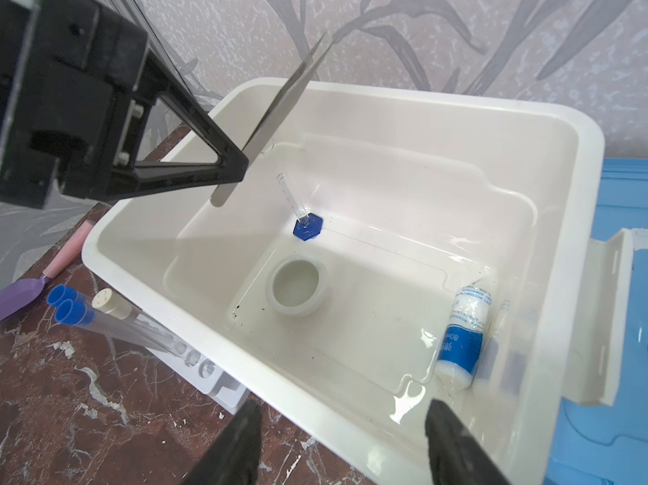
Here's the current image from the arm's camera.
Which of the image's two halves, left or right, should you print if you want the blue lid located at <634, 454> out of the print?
left
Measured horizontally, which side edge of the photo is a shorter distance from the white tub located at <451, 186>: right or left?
right
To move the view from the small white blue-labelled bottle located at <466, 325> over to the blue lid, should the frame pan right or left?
right
